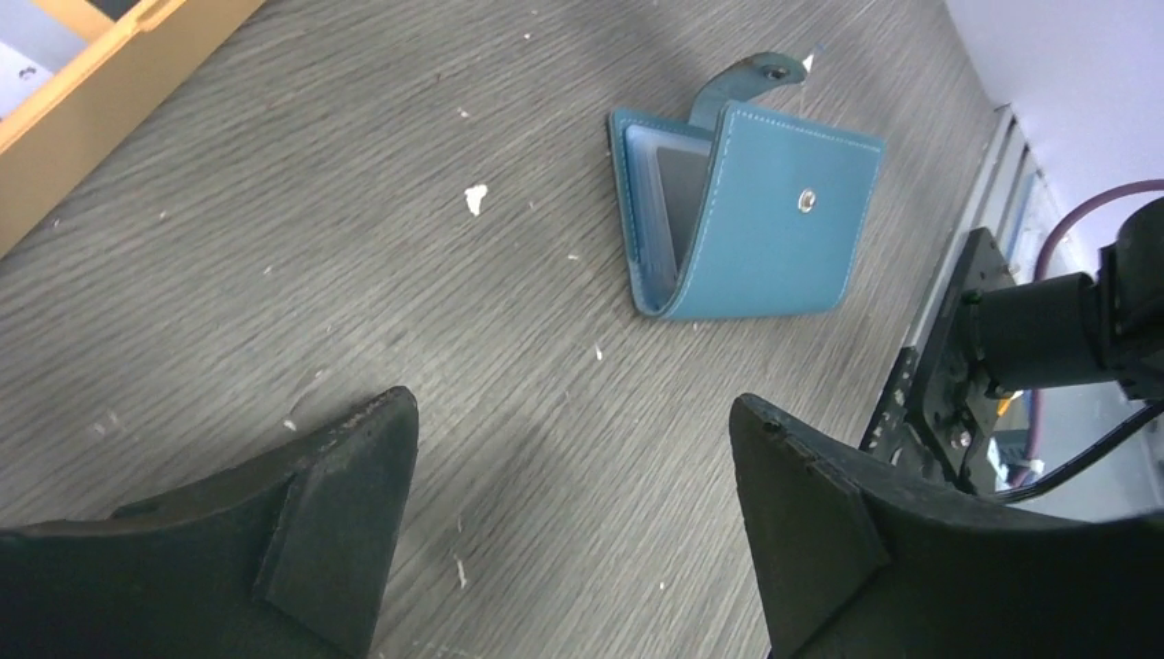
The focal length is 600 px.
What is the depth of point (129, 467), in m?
0.12
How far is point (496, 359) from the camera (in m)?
0.17
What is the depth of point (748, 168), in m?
0.18
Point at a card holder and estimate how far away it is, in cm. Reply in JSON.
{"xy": [746, 181], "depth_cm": 18.5}
